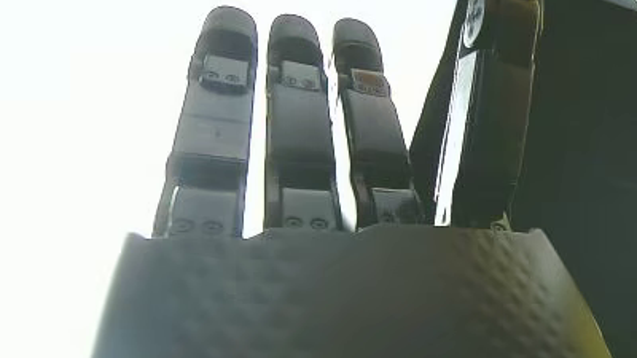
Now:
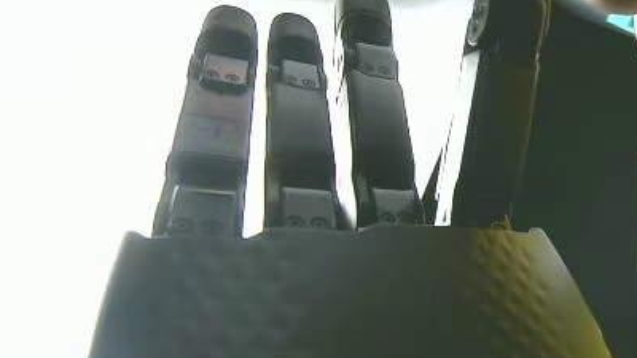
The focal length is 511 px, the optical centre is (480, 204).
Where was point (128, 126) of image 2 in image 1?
[27, 123]
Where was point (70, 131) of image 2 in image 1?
out of view
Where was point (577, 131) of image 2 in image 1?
[563, 107]
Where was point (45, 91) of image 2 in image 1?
out of view
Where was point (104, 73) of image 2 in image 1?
out of view
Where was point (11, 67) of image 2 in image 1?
out of view
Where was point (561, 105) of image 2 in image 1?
[545, 81]
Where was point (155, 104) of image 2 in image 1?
[59, 96]
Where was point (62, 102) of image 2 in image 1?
out of view
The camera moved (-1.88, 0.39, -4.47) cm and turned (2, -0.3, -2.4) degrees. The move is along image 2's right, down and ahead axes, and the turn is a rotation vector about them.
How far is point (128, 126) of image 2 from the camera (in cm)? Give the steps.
In image 1: (27, 123)
Lens distortion: too large to triangulate
Depth by eye: about 29.6 cm
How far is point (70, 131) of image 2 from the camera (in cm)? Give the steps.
In image 1: out of view, so can't triangulate
Depth by eye: about 27.1 cm
